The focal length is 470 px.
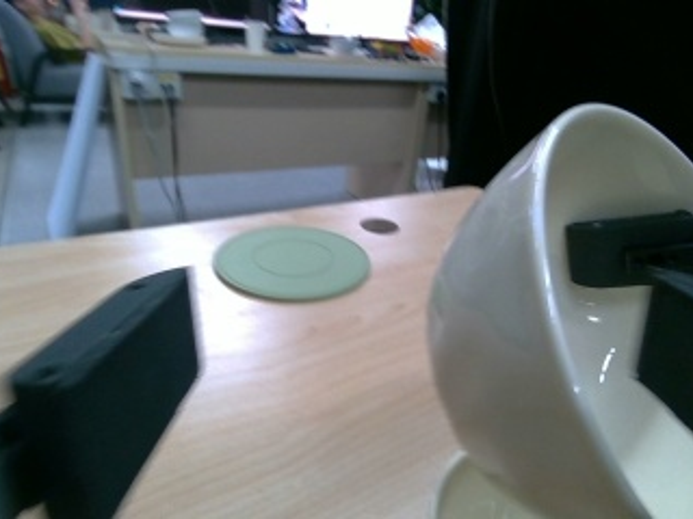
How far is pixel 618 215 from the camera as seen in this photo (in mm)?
166

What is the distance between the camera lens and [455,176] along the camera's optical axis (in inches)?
65.26

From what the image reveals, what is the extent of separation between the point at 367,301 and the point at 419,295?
0.055 m

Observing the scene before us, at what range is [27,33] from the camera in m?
3.014

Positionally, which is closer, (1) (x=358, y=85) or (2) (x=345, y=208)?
(2) (x=345, y=208)

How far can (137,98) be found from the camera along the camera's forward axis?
145.3cm

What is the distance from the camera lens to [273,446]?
11.41 inches

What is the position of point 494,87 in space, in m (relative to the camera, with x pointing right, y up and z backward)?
(0.464, 0.536, -1.436)

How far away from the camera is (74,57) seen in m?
3.056

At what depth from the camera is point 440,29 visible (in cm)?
200.2

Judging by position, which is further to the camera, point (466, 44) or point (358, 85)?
point (358, 85)

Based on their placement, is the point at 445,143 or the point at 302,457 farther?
the point at 445,143

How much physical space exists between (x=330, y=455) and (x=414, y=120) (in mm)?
1850

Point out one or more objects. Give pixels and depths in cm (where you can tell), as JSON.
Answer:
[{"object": "flat green round coaster", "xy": [291, 262], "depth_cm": 49.0}, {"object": "cream bowl", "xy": [522, 325]}, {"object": "small dark disc", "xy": [380, 225], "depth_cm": 60.3}]

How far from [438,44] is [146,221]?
1.357 meters

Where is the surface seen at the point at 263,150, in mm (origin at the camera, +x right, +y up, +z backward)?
(-295, 391, -1705)

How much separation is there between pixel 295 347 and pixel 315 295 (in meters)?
0.073

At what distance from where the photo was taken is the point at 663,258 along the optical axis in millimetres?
151
